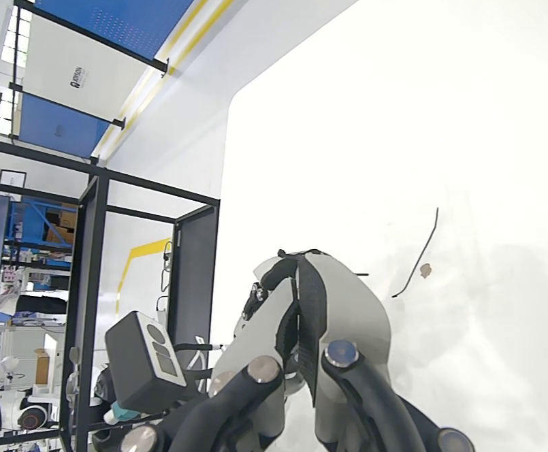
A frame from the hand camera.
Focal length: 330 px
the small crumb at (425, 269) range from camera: 303 mm
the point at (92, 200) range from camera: 978 mm
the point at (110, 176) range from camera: 937 mm
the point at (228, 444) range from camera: 69 mm
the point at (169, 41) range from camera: 3389 mm
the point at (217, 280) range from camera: 616 mm
